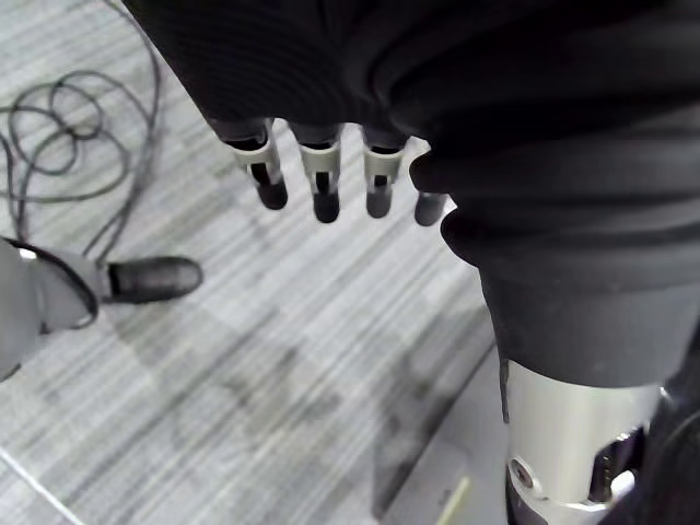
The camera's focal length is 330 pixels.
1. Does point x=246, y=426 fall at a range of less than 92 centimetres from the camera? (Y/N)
Y
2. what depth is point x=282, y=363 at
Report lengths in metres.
0.570
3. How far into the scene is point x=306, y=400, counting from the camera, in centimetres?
57.3
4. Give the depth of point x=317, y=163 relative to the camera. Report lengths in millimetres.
154
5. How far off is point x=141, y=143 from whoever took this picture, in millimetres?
549
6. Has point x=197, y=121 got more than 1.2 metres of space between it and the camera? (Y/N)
N
